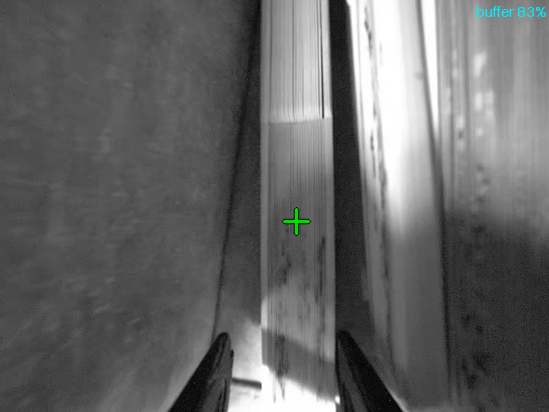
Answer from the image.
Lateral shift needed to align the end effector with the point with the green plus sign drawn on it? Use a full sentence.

Seen from the wrist camera, the point with the green plus sign drawn on it is offset from the fingertips by 0.3 inches right.

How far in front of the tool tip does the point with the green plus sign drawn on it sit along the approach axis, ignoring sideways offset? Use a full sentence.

Moving straight along its axis, the tool tip reaches the level of the point with the green plus sign drawn on it after 0.6 inches.

